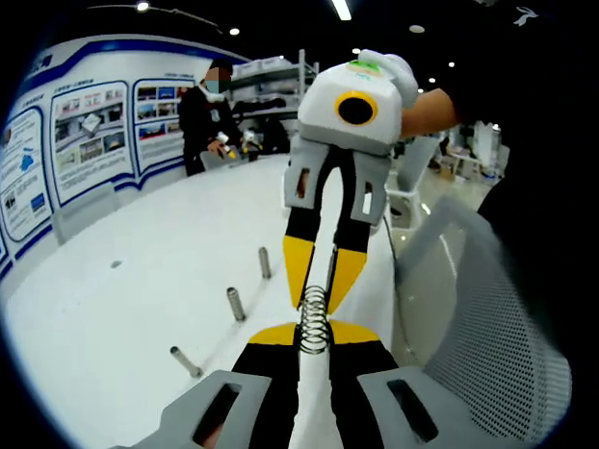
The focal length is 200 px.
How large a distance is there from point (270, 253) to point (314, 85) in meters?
0.344

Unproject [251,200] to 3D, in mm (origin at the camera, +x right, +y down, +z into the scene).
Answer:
(-167, -85, 701)

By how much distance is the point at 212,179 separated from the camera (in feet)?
3.467

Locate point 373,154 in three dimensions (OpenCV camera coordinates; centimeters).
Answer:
(5.9, -5.7, 15.2)

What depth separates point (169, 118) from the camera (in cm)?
188.0

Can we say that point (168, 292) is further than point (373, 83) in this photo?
Yes

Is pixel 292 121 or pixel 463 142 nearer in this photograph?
pixel 292 121

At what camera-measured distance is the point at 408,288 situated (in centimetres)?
29.4

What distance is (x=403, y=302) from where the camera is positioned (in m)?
0.285

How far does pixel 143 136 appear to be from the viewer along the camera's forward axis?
1622 mm

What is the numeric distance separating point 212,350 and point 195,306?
91 mm

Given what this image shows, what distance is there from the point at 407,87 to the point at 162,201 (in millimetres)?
966

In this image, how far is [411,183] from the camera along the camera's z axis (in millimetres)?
1042

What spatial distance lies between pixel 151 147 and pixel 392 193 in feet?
7.965

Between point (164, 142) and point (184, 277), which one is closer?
point (184, 277)

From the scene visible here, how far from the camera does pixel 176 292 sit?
0.301 meters

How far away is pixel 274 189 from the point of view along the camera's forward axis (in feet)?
2.636
